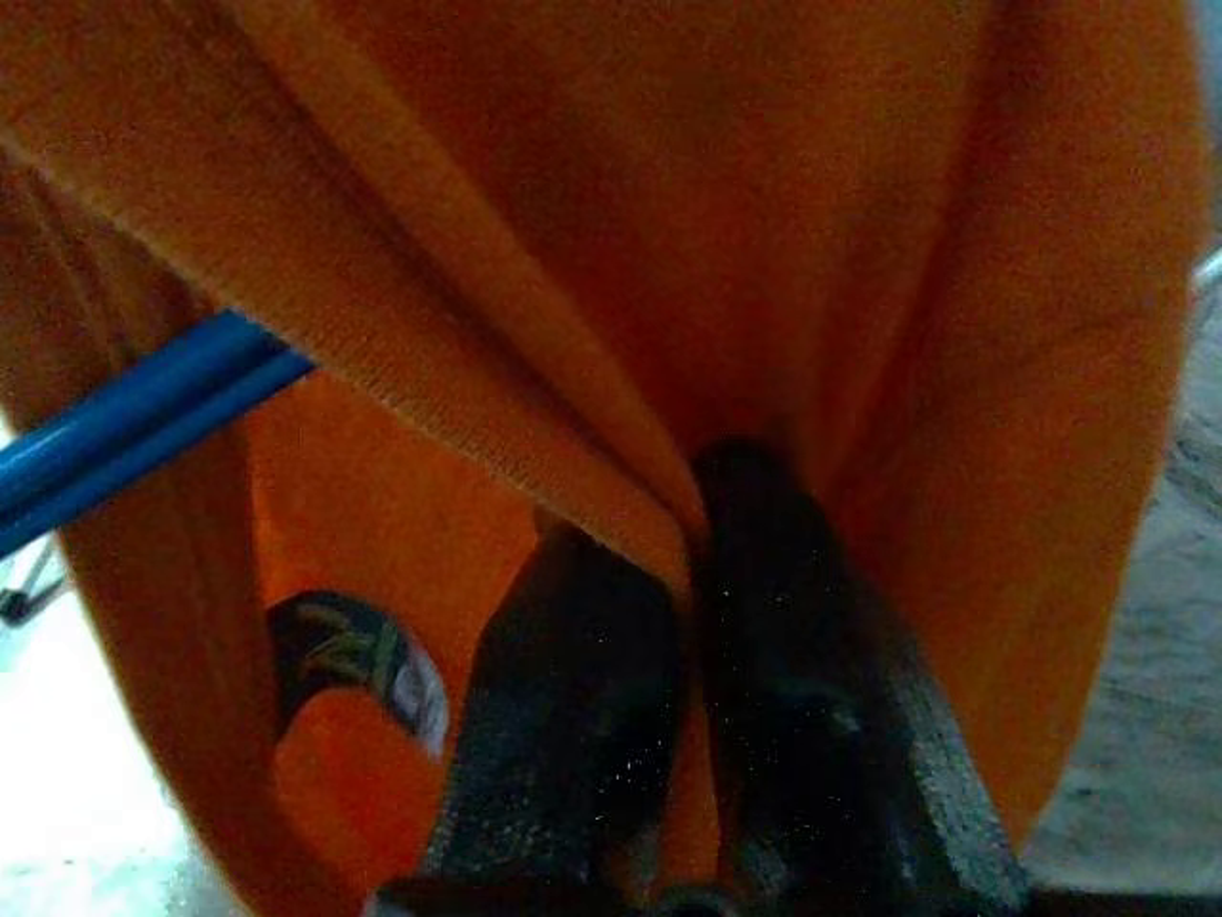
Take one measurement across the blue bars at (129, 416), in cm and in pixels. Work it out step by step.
Physical span ≈ 1.1 cm
Edges: (107, 382), (160, 466)
Apparent span = √((160 - 107)² + (466 - 382)²) = 99 px
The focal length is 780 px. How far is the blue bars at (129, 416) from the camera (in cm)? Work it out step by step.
Depth = focal length · physical span / apparent span = 780 · 1.1 / 99 = 8.7 cm
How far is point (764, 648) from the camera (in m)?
0.06
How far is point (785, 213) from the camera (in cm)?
7.4
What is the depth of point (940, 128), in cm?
7.1
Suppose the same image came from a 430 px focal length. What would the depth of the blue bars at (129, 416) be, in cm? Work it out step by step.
Depth = focal length · physical span / apparent span = 430 · 1.1 / 99 = 4.8 cm
